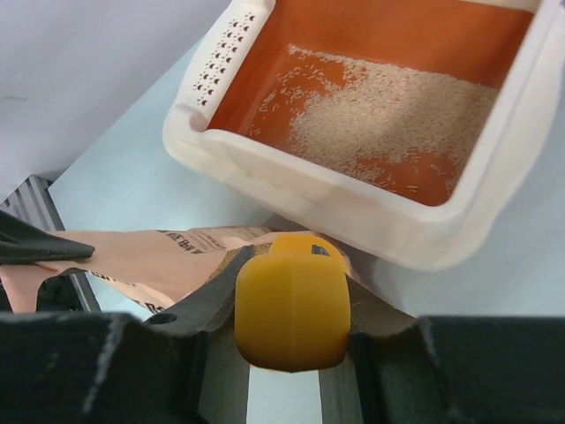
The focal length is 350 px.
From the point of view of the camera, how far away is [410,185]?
1.357ft

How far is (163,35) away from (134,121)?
0.161 meters

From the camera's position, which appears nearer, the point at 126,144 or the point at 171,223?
the point at 171,223

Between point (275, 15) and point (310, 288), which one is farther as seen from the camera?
point (275, 15)

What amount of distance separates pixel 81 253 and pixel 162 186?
354 mm

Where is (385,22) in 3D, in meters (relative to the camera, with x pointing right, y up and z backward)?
(0.119, 0.230, -0.412)

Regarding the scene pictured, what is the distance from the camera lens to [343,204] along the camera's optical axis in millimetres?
302

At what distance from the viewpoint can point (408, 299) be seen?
39.1 cm

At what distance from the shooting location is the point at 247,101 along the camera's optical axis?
51.1 cm

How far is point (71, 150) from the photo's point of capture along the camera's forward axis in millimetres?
670

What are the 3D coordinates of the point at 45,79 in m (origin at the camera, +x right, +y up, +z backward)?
(-0.390, 0.219, -0.553)

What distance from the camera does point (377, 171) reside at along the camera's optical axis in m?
0.431

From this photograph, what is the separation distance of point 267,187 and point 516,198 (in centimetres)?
27.7

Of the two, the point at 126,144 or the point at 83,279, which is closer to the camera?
the point at 83,279

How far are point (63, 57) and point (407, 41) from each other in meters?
0.522

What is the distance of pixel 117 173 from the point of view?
1.940ft

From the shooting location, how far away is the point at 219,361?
0.064 metres

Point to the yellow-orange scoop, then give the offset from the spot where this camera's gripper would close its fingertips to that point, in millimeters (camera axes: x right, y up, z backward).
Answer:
[290,310], offset (2, -4, 76)
